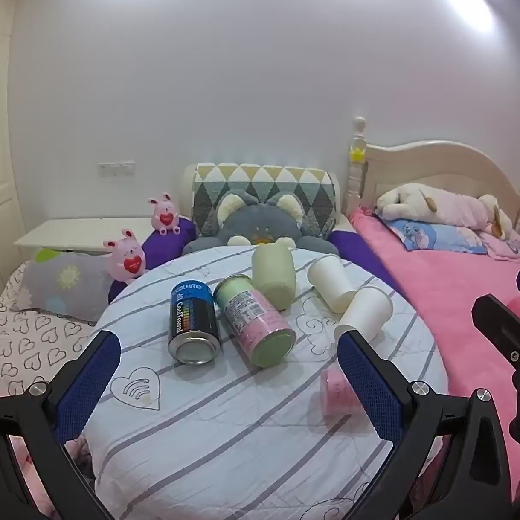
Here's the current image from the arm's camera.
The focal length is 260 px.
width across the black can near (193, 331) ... 6.0 cm
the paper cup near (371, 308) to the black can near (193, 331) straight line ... 24.5 cm
